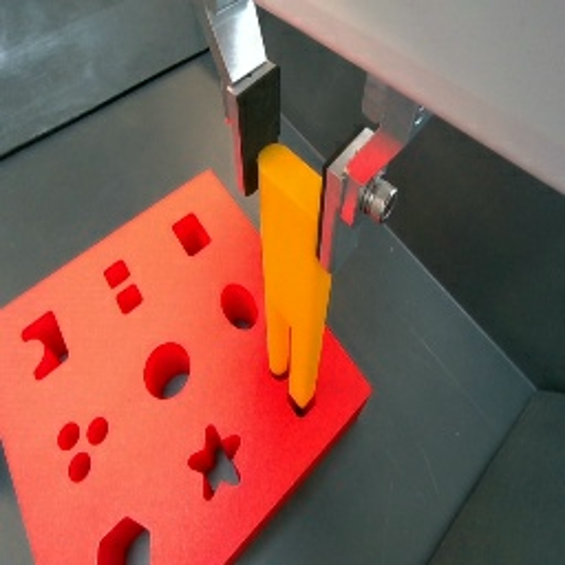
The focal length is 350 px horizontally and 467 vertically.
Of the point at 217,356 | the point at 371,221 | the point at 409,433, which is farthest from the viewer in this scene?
the point at 371,221

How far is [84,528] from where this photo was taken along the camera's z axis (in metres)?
0.220

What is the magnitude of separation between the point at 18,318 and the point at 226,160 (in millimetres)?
254

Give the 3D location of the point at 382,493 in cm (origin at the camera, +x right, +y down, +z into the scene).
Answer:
(8.7, 12.9, 27.8)

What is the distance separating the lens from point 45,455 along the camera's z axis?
0.237 meters

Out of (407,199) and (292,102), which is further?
(292,102)

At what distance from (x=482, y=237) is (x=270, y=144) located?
9.65 inches

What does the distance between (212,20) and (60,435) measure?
23.7 centimetres

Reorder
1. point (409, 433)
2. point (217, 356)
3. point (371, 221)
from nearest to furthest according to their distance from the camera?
point (217, 356), point (409, 433), point (371, 221)

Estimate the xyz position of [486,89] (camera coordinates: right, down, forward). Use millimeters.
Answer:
(37, -26, 61)

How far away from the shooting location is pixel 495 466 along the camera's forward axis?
0.279 meters

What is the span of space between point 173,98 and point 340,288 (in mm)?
316

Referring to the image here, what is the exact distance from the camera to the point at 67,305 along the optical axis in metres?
0.285

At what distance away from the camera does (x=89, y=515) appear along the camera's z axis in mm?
223

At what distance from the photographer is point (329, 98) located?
394mm

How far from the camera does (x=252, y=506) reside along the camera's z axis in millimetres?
228

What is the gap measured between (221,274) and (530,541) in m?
0.260

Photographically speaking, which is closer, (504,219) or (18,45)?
(504,219)

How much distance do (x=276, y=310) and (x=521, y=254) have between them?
0.221m

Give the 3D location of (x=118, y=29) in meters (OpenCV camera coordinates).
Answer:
(-0.218, -0.261, 0.469)

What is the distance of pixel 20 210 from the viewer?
391 millimetres

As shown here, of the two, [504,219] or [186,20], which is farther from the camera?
[186,20]

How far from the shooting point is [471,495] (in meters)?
0.280
